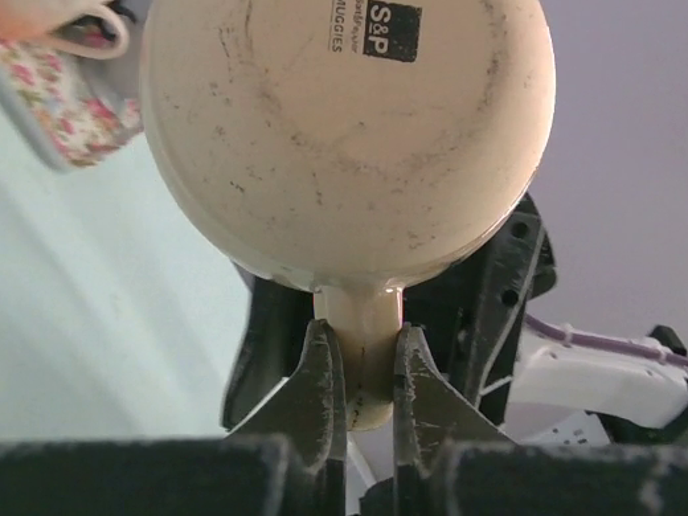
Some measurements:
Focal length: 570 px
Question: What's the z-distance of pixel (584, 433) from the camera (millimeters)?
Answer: 530

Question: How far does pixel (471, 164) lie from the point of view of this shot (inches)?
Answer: 4.1

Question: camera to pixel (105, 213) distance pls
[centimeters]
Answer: 51.8

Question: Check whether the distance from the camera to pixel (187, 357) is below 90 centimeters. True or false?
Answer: true

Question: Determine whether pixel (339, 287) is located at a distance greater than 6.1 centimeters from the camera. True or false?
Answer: true

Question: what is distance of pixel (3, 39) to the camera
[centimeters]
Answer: 47.0

